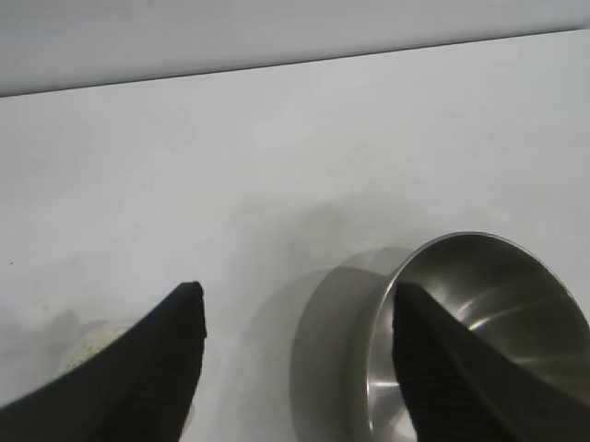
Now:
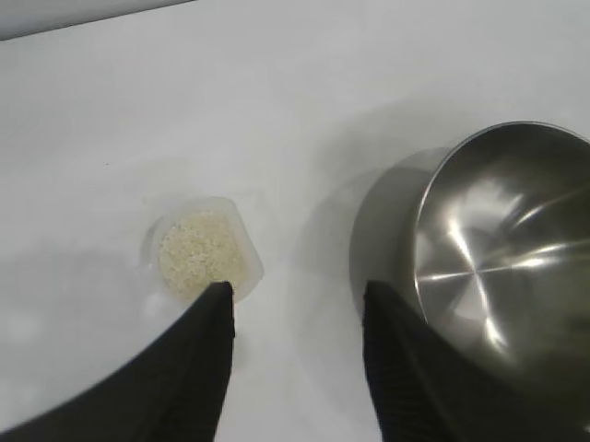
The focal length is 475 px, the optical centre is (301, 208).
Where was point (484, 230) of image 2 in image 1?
hidden
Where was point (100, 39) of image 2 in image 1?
[16, 113]
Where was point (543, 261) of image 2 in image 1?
hidden
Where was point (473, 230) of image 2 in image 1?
hidden
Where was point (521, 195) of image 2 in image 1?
[466, 306]
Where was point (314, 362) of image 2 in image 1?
out of view
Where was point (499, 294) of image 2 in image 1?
hidden
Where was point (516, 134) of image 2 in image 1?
[467, 246]
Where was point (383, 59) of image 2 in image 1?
[329, 156]
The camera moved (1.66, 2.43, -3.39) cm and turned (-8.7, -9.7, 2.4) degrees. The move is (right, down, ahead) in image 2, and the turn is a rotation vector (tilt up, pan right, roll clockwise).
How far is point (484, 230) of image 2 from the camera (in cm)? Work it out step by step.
Match in image 1: hidden, so can't triangulate
Depth: about 41.5 cm
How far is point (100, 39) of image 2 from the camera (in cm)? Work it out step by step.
Match in image 1: (16, 113)
Lens distortion: small
Corrected for the turn = (16, 113) rotated by (8.7, 9.7, -2.4) degrees = (103, 56)
Parallax in y = 56 - 39 = 17 px
Pixels from centre = 56 - 208 = -152 px
Depth = (focal length * move down - pixels from centre * move ahead) / parallax = (475 * 2.43 - (-152) * (-3.39)) / 17 = (1154.25 - 515.28) / 17 = 638.97 / 17 = 37.6 cm
